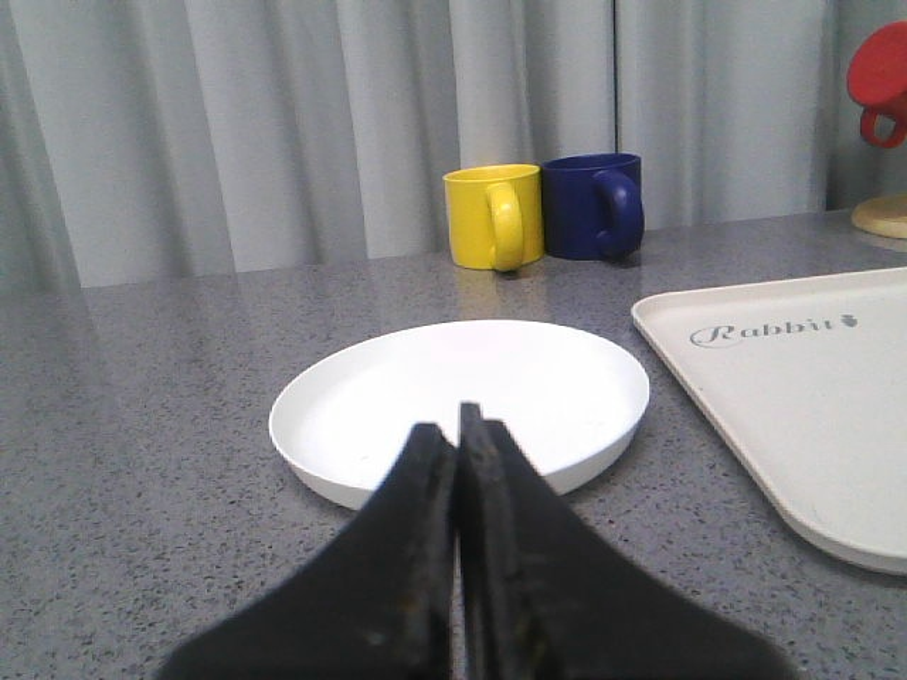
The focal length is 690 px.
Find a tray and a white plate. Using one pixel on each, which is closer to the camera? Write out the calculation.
Tray: at (807, 384), depth: about 34.7 cm
White plate: at (468, 384), depth: about 39.7 cm
Comparison: 34.7 < 39.7
Closer to the camera: tray
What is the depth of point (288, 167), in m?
0.691
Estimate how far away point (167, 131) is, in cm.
68.9
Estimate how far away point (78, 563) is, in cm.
27.8
